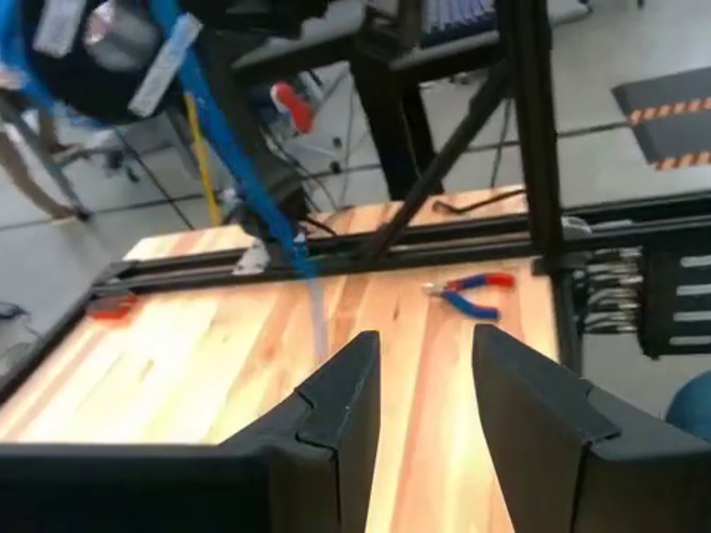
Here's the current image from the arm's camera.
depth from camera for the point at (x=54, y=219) 339.9 cm
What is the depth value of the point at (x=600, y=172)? 191.2 cm
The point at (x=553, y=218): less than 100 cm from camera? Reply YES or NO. YES
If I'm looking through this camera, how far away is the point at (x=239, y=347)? 61.5 cm
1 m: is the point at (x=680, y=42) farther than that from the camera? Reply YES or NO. YES
